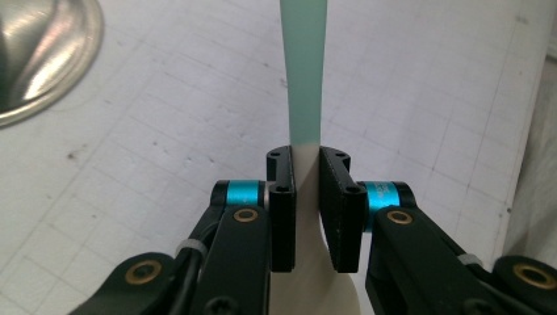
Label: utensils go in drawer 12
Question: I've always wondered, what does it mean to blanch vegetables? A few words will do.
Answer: Boil briefly, then chill in ice water

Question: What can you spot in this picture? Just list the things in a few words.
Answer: Black gripper, pale green and white utensil, shiny metal object, white gridded surface

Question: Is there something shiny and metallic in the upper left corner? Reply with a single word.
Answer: Yes

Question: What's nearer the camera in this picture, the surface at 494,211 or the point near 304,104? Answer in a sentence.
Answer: The point near 304,104 is in front.

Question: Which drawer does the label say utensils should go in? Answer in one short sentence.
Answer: The label says utensils go in drawer 12.

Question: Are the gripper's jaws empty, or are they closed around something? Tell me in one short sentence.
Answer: The jaws are closed around a utensil.

